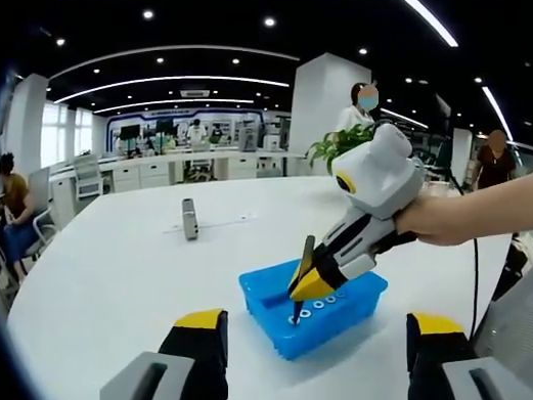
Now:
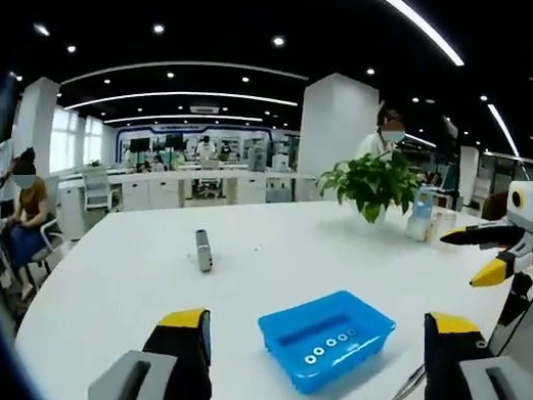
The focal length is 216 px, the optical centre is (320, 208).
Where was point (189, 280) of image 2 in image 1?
[175, 249]
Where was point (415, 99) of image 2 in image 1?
[408, 80]
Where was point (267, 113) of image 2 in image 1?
[258, 94]
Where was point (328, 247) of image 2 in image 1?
[318, 215]
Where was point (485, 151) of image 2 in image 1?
[478, 134]
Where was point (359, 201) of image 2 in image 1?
hidden
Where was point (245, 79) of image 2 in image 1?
[235, 61]
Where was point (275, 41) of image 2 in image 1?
[267, 22]
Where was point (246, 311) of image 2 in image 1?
[229, 272]
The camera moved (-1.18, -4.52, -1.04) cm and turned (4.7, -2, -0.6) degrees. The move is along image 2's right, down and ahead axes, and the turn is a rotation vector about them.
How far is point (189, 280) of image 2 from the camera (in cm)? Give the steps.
In image 1: (175, 249)
Lens distortion: too large to triangulate
Depth by eye ≈ 39.4 cm
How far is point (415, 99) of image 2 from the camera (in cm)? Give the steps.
In image 1: (408, 80)
Lens distortion: too large to triangulate
Depth by eye ≈ 349.4 cm
